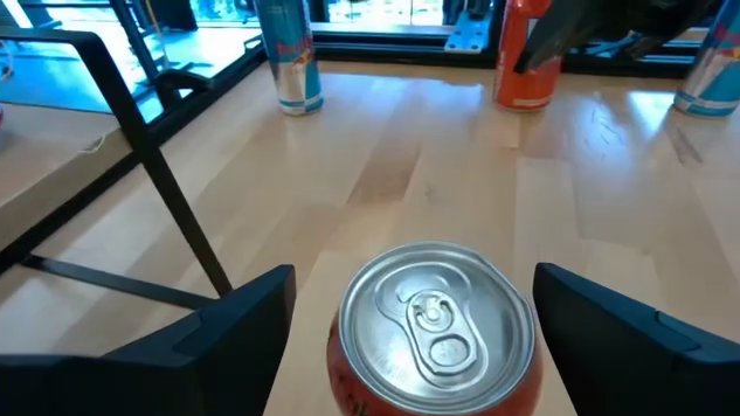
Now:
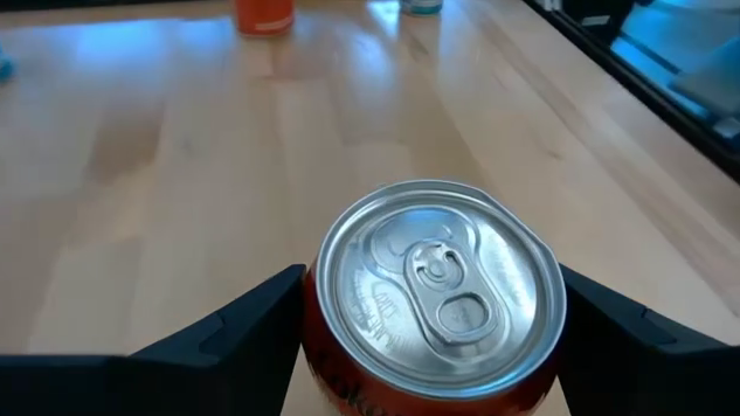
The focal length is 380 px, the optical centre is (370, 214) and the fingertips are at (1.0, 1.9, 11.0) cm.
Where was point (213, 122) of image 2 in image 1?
[456, 179]
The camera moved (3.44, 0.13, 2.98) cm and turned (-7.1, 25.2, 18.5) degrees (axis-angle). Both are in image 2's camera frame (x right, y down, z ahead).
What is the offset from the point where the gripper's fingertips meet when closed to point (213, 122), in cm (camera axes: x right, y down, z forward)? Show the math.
Match in image 1: (456, 179)
Lens distortion: small
Without the rotation = (456, 179) rotated by (7.1, -25.2, -18.5) degrees = (265, 132)
Disparity in x = 265 − 213 = 52 px
Pixels from centre = 265 − 370 = -105 px
Depth = (focal length × move right − pixels from centre × move ahead) / disparity = (380 × 3.44 − (-105) × 2.98) / 52 = (1307.2 − (-312.9)) / 52 = 1620.1 / 52 = 31.2 cm
Right of the camera ≈ -13.0 cm
Down from the camera ≈ -7.7 cm
Offset = (right, down, depth) − fingertips = (-13.0, -7.7, 31.2) − (1.0, 1.9, 11.0) = (-14.0, -9.6, 20.2) cm
Between the fingers? no
